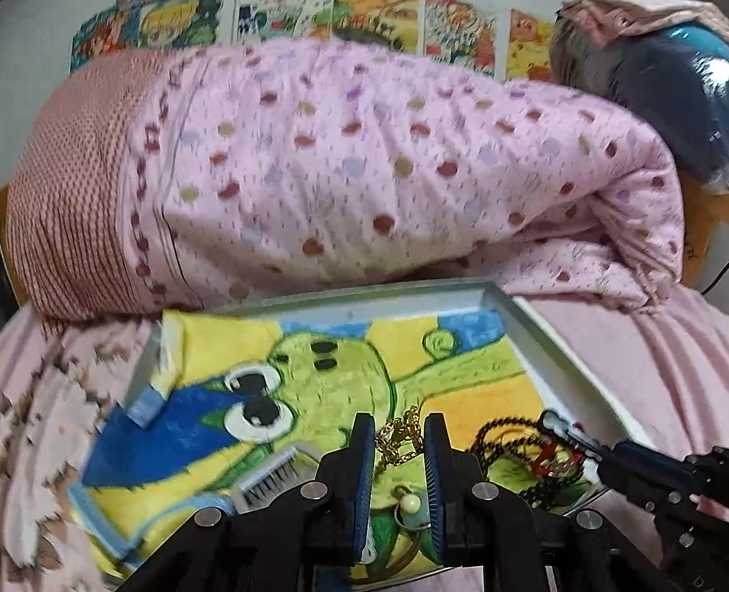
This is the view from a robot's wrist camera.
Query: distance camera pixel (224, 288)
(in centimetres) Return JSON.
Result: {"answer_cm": 31.7}
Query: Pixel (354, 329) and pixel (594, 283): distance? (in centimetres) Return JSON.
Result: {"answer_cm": 29.9}
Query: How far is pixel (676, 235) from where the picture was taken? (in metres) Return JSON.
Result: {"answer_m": 0.319}
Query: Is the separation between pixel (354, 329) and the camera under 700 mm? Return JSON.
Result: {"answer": true}
